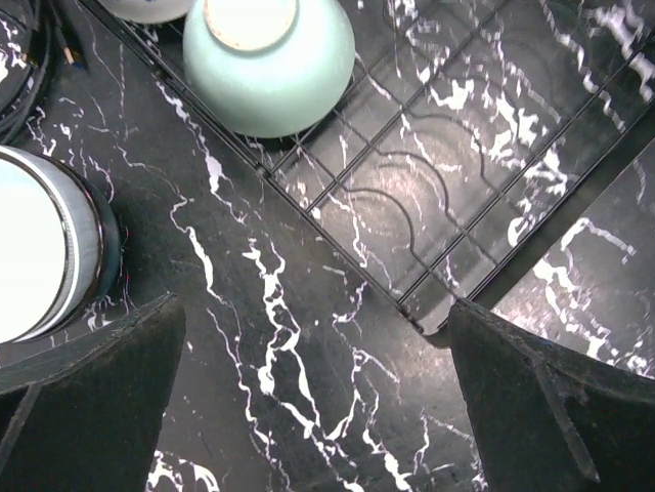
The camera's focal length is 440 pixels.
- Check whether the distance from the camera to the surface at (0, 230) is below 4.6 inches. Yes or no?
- no
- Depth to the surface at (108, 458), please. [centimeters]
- Roughly 9.5 centimeters.
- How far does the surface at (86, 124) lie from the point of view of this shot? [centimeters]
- About 34.4 centimeters from the camera.
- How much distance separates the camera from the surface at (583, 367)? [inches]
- I'd estimate 3.4 inches.
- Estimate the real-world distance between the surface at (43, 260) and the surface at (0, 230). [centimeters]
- My estimate is 3.2 centimeters.
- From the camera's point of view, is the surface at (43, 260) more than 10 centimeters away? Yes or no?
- yes
